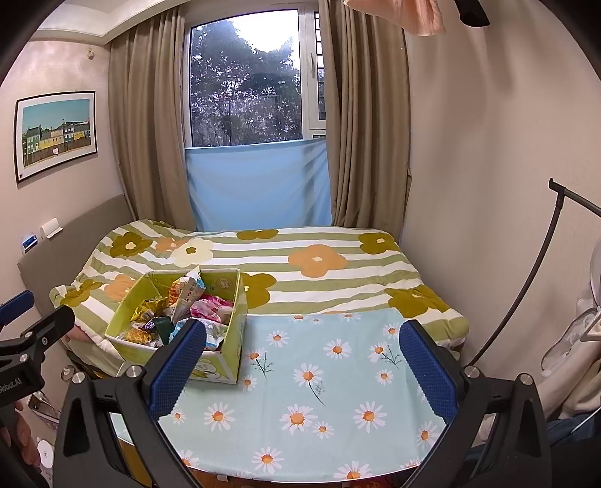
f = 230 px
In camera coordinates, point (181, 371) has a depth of 8 cm.
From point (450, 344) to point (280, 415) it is 62 cm.
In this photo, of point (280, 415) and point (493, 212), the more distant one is point (493, 212).
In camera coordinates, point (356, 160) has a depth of 136 cm.
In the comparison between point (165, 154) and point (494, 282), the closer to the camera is point (494, 282).
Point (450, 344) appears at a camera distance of 63 cm.
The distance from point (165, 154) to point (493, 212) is 189 cm.
